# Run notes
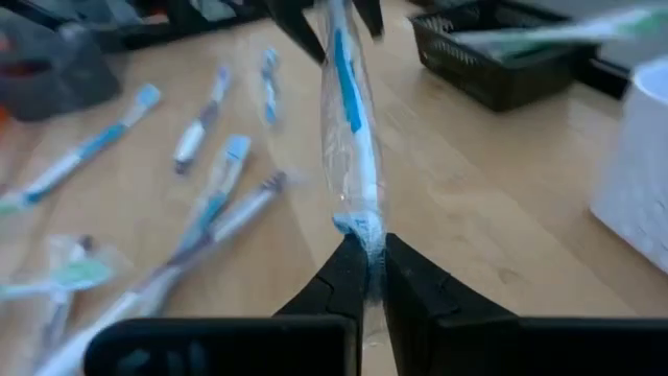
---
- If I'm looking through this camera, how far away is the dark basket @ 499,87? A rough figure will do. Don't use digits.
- Twenty-eight centimetres
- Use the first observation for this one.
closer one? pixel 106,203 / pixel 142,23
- Pixel 106,203
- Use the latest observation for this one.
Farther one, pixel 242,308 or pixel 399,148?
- Pixel 399,148
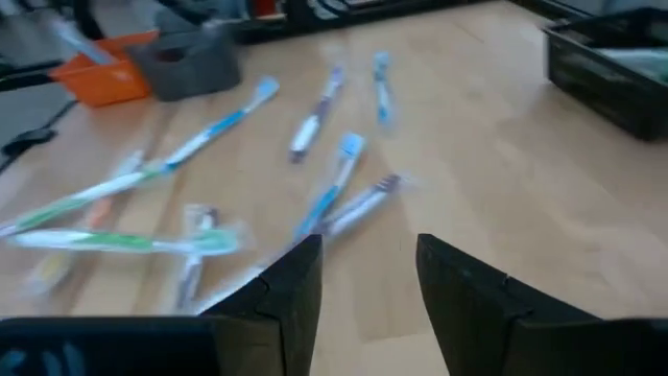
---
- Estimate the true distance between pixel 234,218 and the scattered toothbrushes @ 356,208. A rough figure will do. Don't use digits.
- Ten centimetres
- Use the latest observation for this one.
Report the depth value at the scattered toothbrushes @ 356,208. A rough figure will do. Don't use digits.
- Twenty-four centimetres
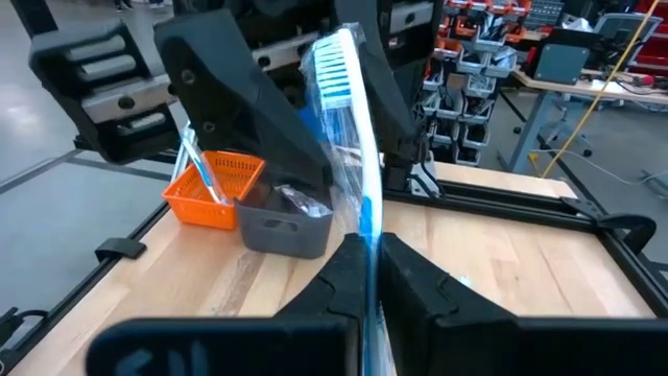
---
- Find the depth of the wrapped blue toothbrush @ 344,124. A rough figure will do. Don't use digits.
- Twelve centimetres
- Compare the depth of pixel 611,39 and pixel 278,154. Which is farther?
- Pixel 611,39
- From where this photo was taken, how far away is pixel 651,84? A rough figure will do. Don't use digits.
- One hundred ninety-eight centimetres
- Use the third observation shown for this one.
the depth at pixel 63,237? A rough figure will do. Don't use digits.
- One hundred sixty-one centimetres
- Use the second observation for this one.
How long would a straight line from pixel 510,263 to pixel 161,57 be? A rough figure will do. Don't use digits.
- Forty-five centimetres
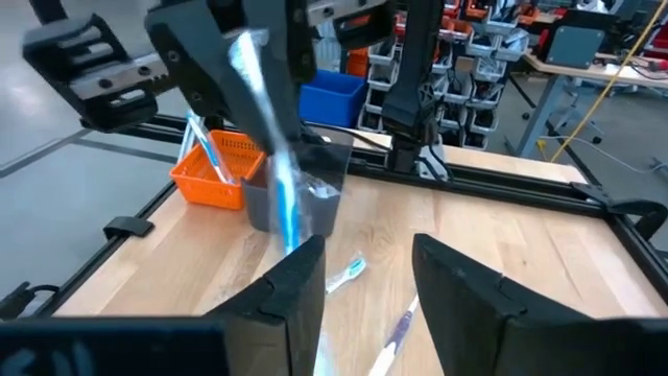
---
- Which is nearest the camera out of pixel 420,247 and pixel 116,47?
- Pixel 420,247
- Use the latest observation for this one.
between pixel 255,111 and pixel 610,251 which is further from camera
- Pixel 610,251
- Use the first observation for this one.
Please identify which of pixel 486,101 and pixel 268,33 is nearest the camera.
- Pixel 486,101
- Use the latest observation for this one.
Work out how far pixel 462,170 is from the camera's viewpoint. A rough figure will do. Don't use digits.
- Sixty-four centimetres
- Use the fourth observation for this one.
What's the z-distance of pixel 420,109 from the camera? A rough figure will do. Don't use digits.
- Fifty-three centimetres
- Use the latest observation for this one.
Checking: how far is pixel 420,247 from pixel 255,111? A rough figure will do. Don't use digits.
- Nine centimetres
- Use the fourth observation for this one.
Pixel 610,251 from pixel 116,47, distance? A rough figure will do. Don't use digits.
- Sixty-six centimetres
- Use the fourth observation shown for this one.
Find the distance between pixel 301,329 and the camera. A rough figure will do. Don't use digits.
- Seven centimetres
